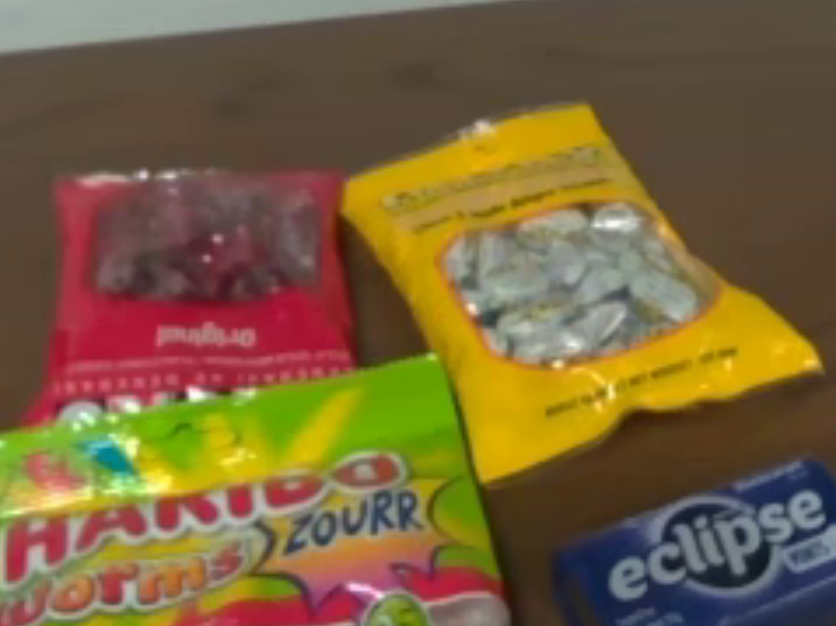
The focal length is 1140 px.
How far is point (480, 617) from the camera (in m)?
0.267
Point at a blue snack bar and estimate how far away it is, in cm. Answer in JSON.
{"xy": [757, 564], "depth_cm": 27.2}
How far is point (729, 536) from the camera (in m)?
0.279
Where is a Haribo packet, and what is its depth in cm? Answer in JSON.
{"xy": [236, 617], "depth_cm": 26.5}
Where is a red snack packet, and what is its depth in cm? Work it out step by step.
Location: (204, 288)
Edge pixels: (61, 299), (344, 284)
Span in the image = √((344 − 61)² + (299 − 284)²) = 283 px
Real span ≈ 9.2 cm
Distance from the camera = focal length × real span ÷ span in the image = 1140 × 9.2 ÷ 283 = 37.1 cm
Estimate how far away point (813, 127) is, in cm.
50.0
